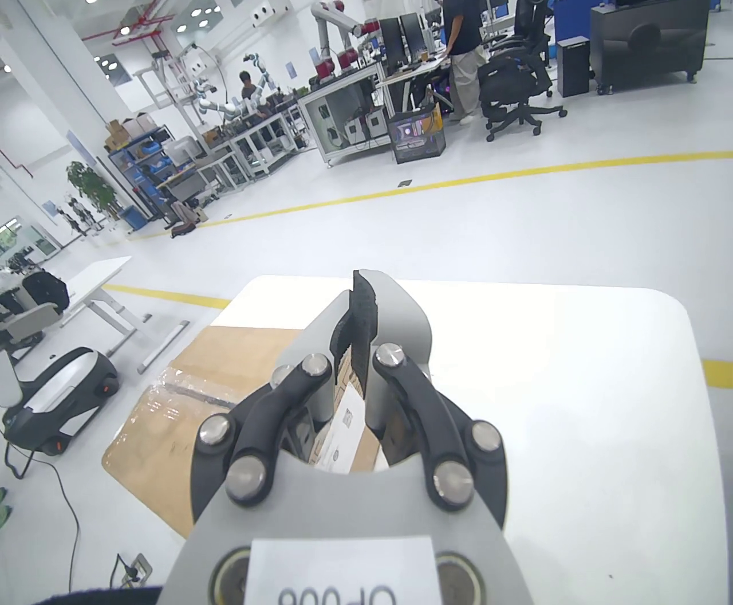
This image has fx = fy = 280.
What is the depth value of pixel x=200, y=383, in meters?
0.370 meters.

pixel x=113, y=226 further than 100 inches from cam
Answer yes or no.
Yes.

